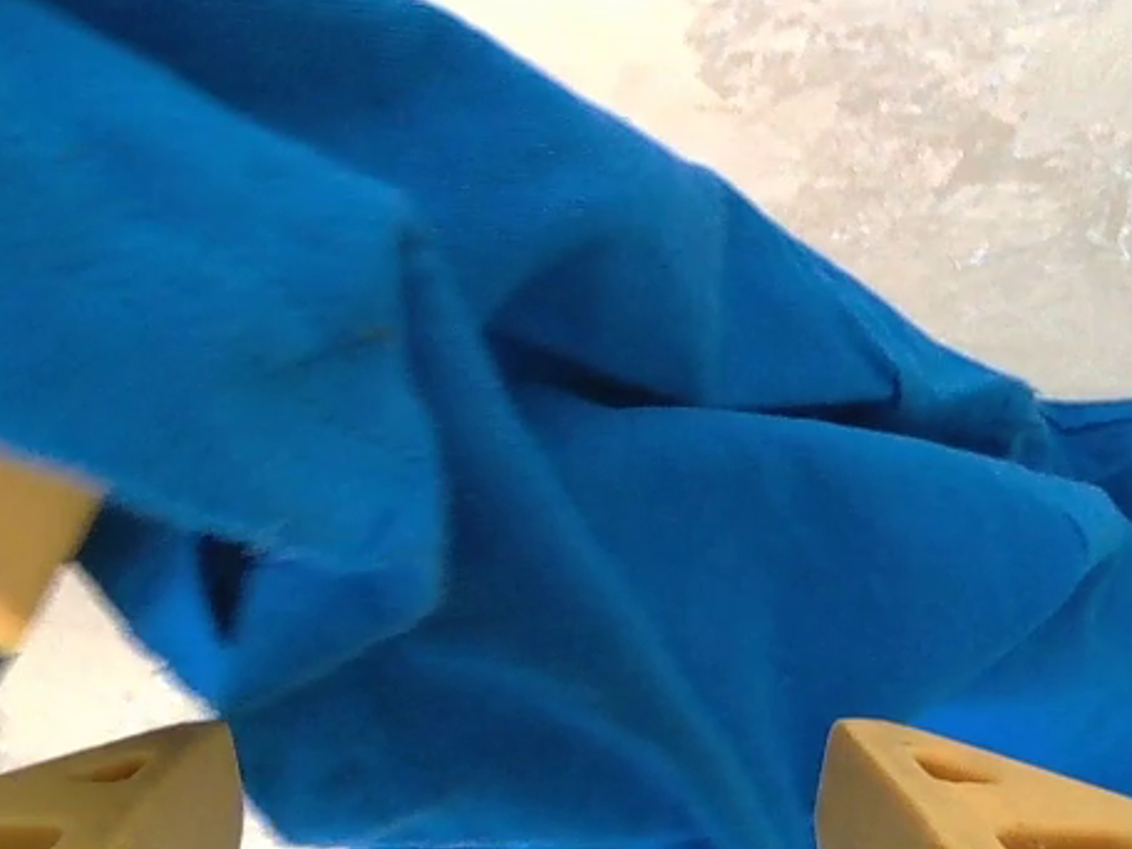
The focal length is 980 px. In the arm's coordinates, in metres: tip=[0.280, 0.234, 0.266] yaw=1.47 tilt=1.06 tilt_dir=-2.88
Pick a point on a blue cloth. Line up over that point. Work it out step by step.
Blue cloth: at (542, 495)
Spot straight below the gripper: (628, 791)
Error right in the image ≈ 0.005 m (measured in the arm's xy plane; from this camera angle, the point appears left of the landing spot)
Error up in the image ≈ 0.026 m
Image right, in the arm's axes = (cos(yaw), sin(yaw)) = (cos(1.47), sin(1.47)) = (0.101, 0.995)
Image up, in the arm's axes = (-sin(yaw), cos(yaw)) = (-0.995, 0.101)
Move = error right × image right + error up × image up = 0.005 × (0.101, 0.995) + 0.026 × (-0.995, 0.101) = (-0.025, 0.008) m
Target = tip + move = (0.280, 0.234) + (-0.025, 0.008) = (0.255, 0.242) m
Length of the move = √((-0.025)² + 0.008²) = 0.026 m
Lined up to begin with (within 0.02 m)? 0.026 ≥ 0.02, so no
